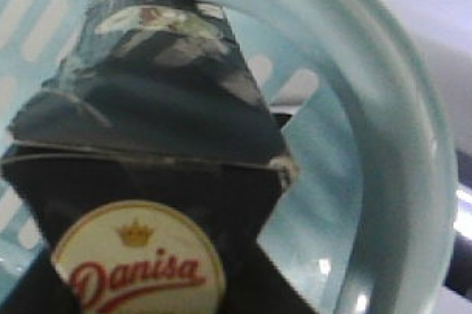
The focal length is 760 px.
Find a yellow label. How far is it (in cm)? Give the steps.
Pixel: (141, 268)
Edge pixels: (82, 313), (219, 259)
Size in the image = sqrt((219 - 82)^2 + (313 - 259)^2) = 147 px
Real size: about 1.8 cm
Depth = focal length * real size / size in the image = 760 * 1.8 / 147 = 9.3 cm
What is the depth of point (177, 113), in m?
0.11
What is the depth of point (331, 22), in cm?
13.2
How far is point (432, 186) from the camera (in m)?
0.13
